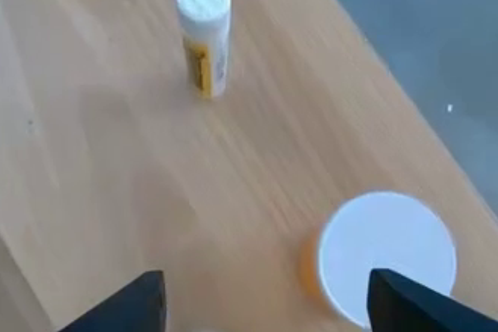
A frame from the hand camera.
Input: Split the photo with one vertical cut so the bottle located at (205, 2) and the white cap located at (386, 234) land in different parts: is the white cap located at (386, 234) in the left or right part?
Output: Right.
Input: Scanning this photo from top to bottom, which of the white cap located at (386, 234) or the bottle located at (205, 2) do you reach last?
Output: The white cap.
Input: If this photo were mirrored horizontally, would the bottle located at (205, 2) appear to the right or left of the white cap located at (386, 234)?
Output: Right.
Input: Plotting raw top-origin pixel (x, y) centers on a standard y-up chart, which point sits nearer the chart's top, the bottle located at (205, 2) or the white cap located at (386, 234)?
Output: The white cap.
